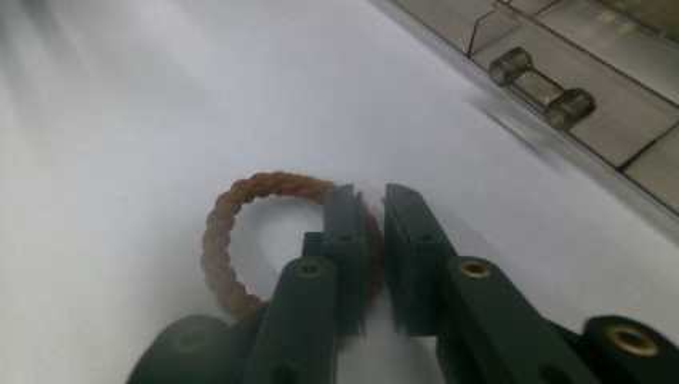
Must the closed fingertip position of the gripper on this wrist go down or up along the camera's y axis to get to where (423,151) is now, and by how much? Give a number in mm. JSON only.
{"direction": "up", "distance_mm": 21}

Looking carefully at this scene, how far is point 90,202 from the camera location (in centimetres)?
13.2

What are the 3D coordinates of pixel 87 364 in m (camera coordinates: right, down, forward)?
(-0.076, 0.052, 0.104)

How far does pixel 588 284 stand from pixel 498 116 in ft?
0.21

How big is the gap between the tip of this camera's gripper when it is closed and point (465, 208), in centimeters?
3.3

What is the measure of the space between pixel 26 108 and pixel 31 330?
4.30 inches

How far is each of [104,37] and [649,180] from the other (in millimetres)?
248

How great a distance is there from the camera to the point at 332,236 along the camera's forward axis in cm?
7.6

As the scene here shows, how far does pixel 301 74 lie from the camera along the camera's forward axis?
0.15 meters

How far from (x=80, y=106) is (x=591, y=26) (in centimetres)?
23.1

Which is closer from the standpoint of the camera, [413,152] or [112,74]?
[413,152]

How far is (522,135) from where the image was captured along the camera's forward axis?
0.13m

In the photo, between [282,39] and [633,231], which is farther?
[282,39]

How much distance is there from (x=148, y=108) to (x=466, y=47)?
0.14 metres

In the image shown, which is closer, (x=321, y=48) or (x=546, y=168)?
(x=546, y=168)

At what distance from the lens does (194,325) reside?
0.06 m

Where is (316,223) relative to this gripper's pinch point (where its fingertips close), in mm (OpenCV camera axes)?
(-16, 3, -3)

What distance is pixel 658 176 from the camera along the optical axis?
11.4cm

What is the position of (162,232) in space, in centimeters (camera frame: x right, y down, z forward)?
(-6.2, 1.5, 12.2)

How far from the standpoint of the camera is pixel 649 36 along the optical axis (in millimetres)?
144

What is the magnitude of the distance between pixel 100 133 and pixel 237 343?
0.446 feet

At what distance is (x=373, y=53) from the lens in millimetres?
155

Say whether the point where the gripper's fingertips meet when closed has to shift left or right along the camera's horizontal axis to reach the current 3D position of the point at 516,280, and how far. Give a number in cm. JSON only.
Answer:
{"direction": "right", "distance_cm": 4.4}

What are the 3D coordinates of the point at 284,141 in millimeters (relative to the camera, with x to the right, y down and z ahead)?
(-21, -19, 136)

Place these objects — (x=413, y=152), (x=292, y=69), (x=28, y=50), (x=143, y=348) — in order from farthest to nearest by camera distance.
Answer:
(x=28, y=50) > (x=292, y=69) > (x=413, y=152) > (x=143, y=348)

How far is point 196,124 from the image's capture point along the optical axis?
0.14 metres

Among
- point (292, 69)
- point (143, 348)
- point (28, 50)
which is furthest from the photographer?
point (28, 50)
